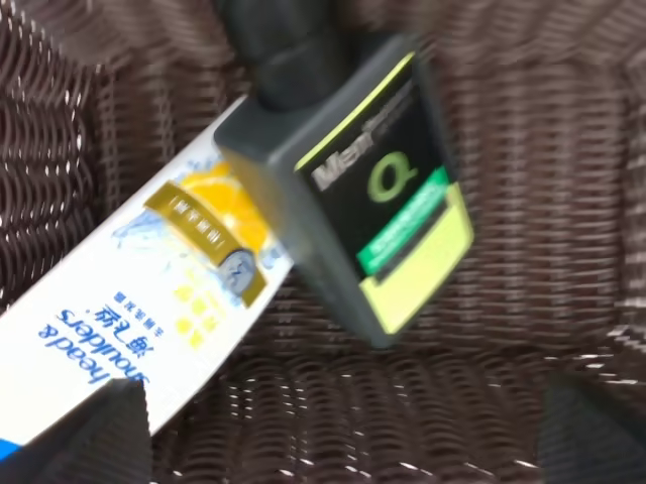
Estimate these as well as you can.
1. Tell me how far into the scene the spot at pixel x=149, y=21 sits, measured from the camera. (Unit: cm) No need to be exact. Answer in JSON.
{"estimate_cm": 25}
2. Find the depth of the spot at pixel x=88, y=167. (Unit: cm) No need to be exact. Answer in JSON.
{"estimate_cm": 27}
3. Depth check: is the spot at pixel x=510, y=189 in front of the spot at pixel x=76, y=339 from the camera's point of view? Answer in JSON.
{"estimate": false}
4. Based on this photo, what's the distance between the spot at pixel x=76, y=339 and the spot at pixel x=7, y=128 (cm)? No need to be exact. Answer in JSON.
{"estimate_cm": 10}
